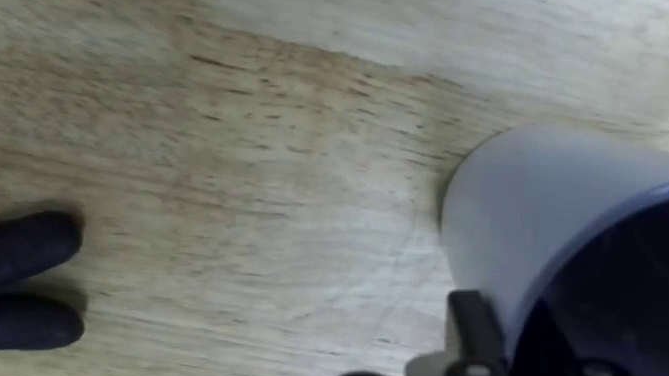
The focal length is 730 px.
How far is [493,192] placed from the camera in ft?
0.688

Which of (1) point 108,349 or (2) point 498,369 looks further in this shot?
(1) point 108,349

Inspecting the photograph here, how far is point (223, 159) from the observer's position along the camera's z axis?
10.45 inches

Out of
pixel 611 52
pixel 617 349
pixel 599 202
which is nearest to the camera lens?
pixel 599 202

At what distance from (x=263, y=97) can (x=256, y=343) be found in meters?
0.094

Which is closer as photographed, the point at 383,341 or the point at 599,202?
the point at 599,202

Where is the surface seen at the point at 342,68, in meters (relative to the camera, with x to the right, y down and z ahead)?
(0.003, -0.041, 0.258)

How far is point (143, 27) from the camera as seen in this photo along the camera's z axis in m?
0.256

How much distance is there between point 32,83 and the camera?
0.853ft

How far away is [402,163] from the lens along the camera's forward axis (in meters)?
0.266

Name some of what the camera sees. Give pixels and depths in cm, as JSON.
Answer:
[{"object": "mug", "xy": [515, 203], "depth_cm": 18.6}]

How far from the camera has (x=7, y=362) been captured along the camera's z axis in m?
0.282

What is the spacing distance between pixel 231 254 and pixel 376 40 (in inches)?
3.66

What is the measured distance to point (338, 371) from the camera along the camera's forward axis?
0.929ft

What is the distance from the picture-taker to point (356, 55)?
0.258 m

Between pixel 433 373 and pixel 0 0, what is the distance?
19.8 centimetres

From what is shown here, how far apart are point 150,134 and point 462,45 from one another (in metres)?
0.113

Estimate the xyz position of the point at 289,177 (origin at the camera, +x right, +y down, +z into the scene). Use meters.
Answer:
(-0.016, -0.003, 0.267)
